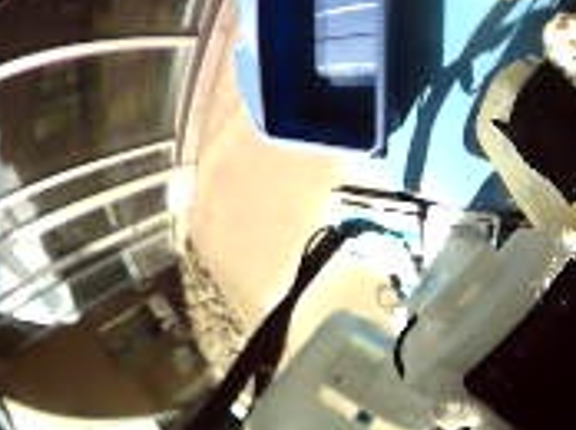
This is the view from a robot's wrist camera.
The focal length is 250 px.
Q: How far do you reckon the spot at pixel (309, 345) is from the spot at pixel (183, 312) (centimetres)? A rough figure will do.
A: 688 cm
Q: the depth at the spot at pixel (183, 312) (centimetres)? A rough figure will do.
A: 620 cm
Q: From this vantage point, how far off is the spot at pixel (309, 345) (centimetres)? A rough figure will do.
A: 27 cm
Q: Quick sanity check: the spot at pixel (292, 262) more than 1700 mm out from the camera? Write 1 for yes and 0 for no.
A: 1
